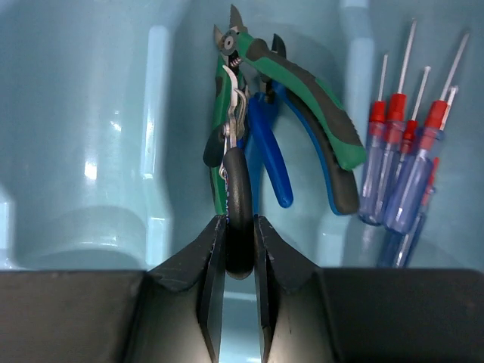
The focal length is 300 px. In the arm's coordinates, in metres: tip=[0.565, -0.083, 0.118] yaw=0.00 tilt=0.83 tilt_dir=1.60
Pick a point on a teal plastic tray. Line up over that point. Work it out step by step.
Teal plastic tray: pixel (91, 151)
Where the gripper would land: (239, 221)
Gap right in the image ≈ -0.131 m
Gap up in the image ≈ 0.044 m
Image right, in the arm's axes = (cos(yaw), sin(yaw)) = (cos(0.00), sin(0.00)) = (1.000, 0.000)
Image up, in the arm's axes = (-sin(yaw), cos(yaw)) = (0.000, 1.000)
Move = gap right · image right + gap up · image up = -0.131 · (1.000, 0.000) + 0.044 · (0.000, 1.000) = (-0.131, 0.044) m
Target = tip + move = (0.565, -0.083) + (-0.131, 0.044) = (0.434, -0.039) m
Length of the move = √((-0.131)² + 0.044²) = 0.138 m
Already lined up (within 0.02 m)? 0.138 ≥ 0.02, so no
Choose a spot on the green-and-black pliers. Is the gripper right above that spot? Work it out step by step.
Green-and-black pliers: pixel (302, 82)
Where the gripper would land: (239, 221)
Gap right in the image ≈ 0.036 m
Gap up in the image ≈ 0.075 m
Image right, in the arm's axes = (cos(yaw), sin(yaw)) = (cos(0.00), sin(0.00)) = (1.000, 0.000)
Image up, in the arm's axes = (-sin(yaw), cos(yaw)) = (0.000, 1.000)
Move = gap right · image right + gap up · image up = 0.036 · (1.000, 0.000) + 0.075 · (0.000, 1.000) = (0.036, 0.075) m
Target = tip + move = (0.565, -0.083) + (0.036, 0.075) = (0.601, -0.008) m
Length of the move = √(0.036² + 0.075²) = 0.083 m
Lined up (within 0.02 m)? 0.083 ≥ 0.02, so no
